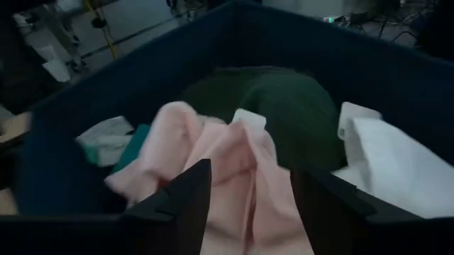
### Does the white garment located at [394, 169] have to move left or right to be centred horizontally in the picture?
left

### Assuming the white garment located at [394, 169] stays put, should the tag located at [352, 110] be carried down or up in the picture to reach it?
down

### What sideways direction in this view does the tag located at [352, 110] need to be moved for it to be in line with the gripper?
left

